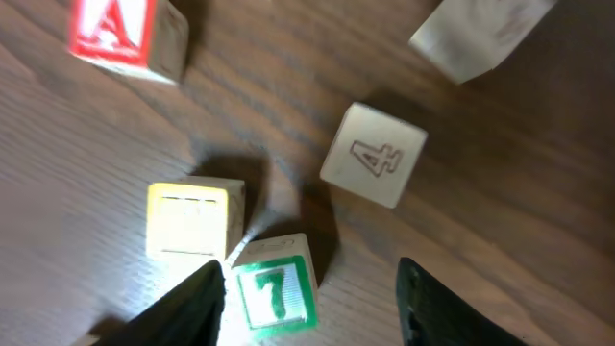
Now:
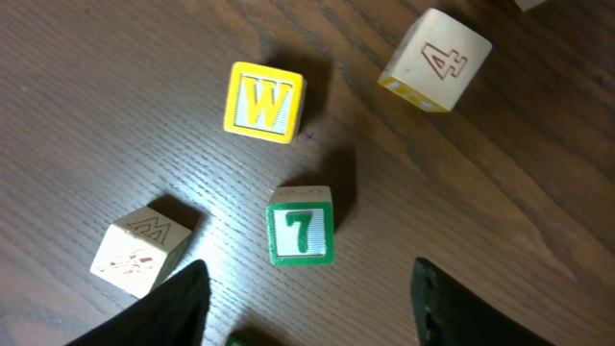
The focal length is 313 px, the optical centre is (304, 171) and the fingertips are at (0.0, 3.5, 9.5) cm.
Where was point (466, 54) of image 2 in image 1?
[399, 147]
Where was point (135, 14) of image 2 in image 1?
[56, 131]
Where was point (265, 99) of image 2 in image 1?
[191, 219]
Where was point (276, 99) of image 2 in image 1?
[202, 218]
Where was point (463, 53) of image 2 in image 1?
[396, 147]
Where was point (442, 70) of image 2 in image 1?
[376, 167]
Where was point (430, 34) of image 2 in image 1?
[357, 130]
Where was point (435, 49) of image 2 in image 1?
[365, 146]
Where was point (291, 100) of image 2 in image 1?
[218, 217]
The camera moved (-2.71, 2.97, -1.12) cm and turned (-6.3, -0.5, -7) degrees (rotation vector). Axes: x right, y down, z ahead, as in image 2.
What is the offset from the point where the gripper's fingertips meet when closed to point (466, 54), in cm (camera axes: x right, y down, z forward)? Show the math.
Match in image 1: (399, 147)
Lens distortion: small
With the camera's turn undone = (399, 147) rotated by (6.3, 0.5, 7) degrees = (408, 124)
Shift in y = 124 - 54 = 70 px
Pixels from centre = 124 - 171 = -47 px
Depth = (focal length * move down - pixels from centre * move ahead) / shift = (313 * 2.97 - (-47) * (-1.12)) / 70 = (929.61 - 52.64) / 70 = 876.97 / 70 = 12.5 cm
Right of the camera = (x - centre x) * depth / focal length = (466 - 304) * 12.5 / 313 = 6.5 cm
Down from the camera = (y - centre y) * depth / focal length = (54 - 171) * 12.5 / 313 = -4.7 cm
Offset = (right, down, depth) - fingertips = (6.5, -4.7, 12.5) - (0.0, 3.5, 9.5) = (6.5, -8.2, 3.0) cm
Would the fingertips close on that exact spot? no
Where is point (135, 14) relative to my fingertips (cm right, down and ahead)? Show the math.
Match in image 1: (56, 131)
Lens distortion: small
With the camera's turn undone = (56, 131) rotated by (6.3, 0.5, 7) degrees = (63, 65)
Shift in x = 63 - 135 = -72 px
Pixels from centre = 63 - 304 = -241 px
Depth = (focal length * move right - pixels from centre * move ahead) / shift = (313 * (-2.71) - (-241) * (-1.12)) / (-72) = (-848.23 - 269.92) / (-72) = -1118.15 / (-72) = 15.5 cm
Right of the camera ~ -8.5 cm
Down from the camera ~ -7.8 cm
Offset = (right, down, depth) - fingertips = (-8.5, -7.8, 15.5) - (0.0, 3.5, 9.5) = (-8.5, -11.3, 6.0) cm
Would the fingertips close on that exact spot? no
